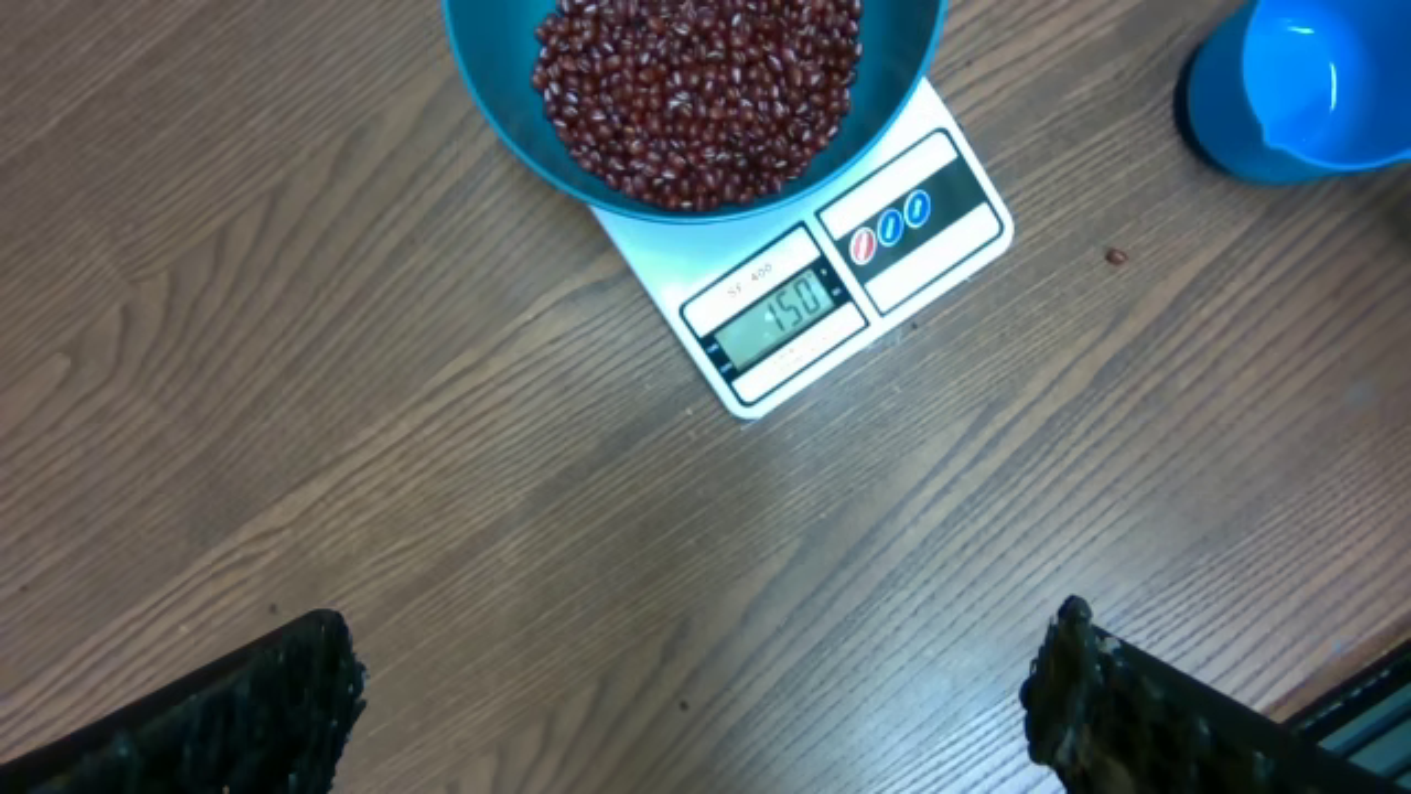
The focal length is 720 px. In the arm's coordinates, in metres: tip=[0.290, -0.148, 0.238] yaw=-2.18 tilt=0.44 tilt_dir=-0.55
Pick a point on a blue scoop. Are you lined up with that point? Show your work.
Blue scoop: pixel (1301, 73)
Going straight down, the gripper lands at: (720, 463)
Gap right in the image ≈ 0.266 m
Gap up in the image ≈ 0.183 m
Image right, in the arm's axes = (cos(yaw), sin(yaw)) = (cos(-2.18), sin(-2.18)) = (-0.572, -0.820)
Image up, in the arm's axes = (-sin(yaw), cos(yaw)) = (0.820, -0.572)
Move = gap right × image right + gap up × image up = 0.266 × (-0.572, -0.820) + 0.183 × (0.820, -0.572) = (-0.002, -0.323) m
Goal = tip + move = (0.290, -0.148) + (-0.002, -0.323) = (0.288, -0.471) m
Length of the move = √((-0.002)² + (-0.323)²) = 0.323 m
Lined up (within 0.02 m)? 0.323 ≥ 0.02, so no
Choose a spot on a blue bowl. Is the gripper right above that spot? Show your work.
Blue bowl: pixel (497, 58)
Going straight down, the gripper lands at: (720, 463)
Gap right in the image ≈ -0.084 m
Gap up in the image ≈ 0.157 m
Image right, in the arm's axes = (cos(yaw), sin(yaw)) = (cos(-2.18), sin(-2.18)) = (-0.572, -0.820)
Image up, in the arm's axes = (-sin(yaw), cos(yaw)) = (0.820, -0.572)
Move = gap right × image right + gap up × image up = -0.084 × (-0.572, -0.820) + 0.157 × (0.820, -0.572) = (0.177, -0.021) m
Goal = tip + move = (0.290, -0.148) + (0.177, -0.021) = (0.467, -0.169) m
Length of the move = √(0.177² + (-0.021)²) = 0.178 m
Lined up (within 0.02 m)? 0.178 ≥ 0.02, so no
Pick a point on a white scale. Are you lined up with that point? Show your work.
White scale: pixel (781, 287)
Going straight down, the gripper lands at: (720, 463)
Gap right in the image ≈ 0.027 m
Gap up in the image ≈ 0.081 m
Image right, in the arm's axes = (cos(yaw), sin(yaw)) = (cos(-2.18), sin(-2.18)) = (-0.572, -0.820)
Image up, in the arm's axes = (-sin(yaw), cos(yaw)) = (0.820, -0.572)
Move = gap right × image right + gap up × image up = 0.027 × (-0.572, -0.820) + 0.081 × (0.820, -0.572) = (0.051, -0.068) m
Goal = tip + move = (0.290, -0.148) + (0.051, -0.068) = (0.341, -0.216) m
Length of the move = √(0.051² + (-0.068)²) = 0.085 m
Lined up (within 0.02 m)? 0.085 ≥ 0.02, so no
